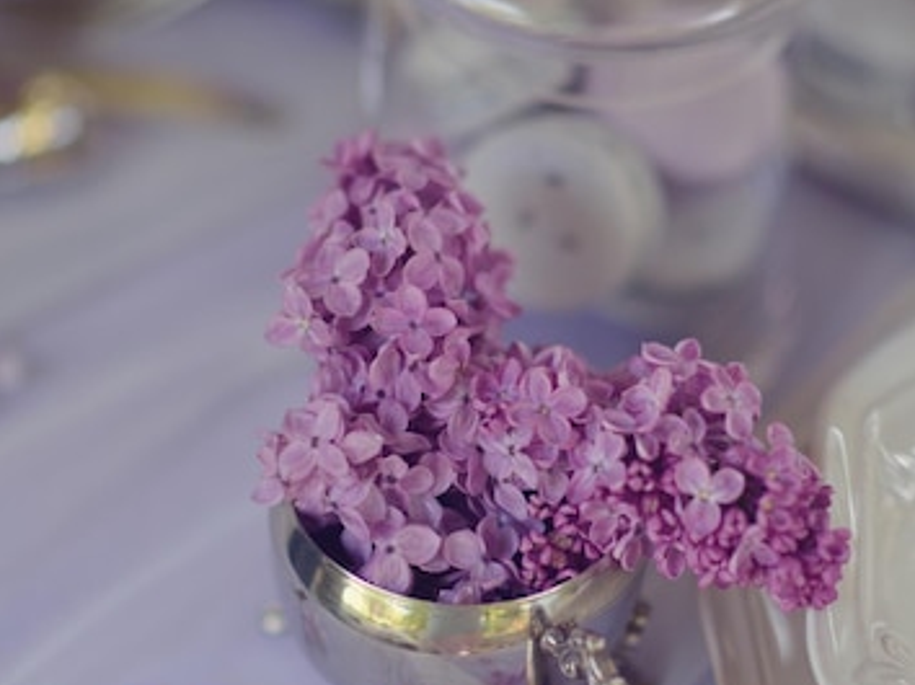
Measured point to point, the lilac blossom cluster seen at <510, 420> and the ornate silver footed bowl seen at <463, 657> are 4.9 centimeters apart.
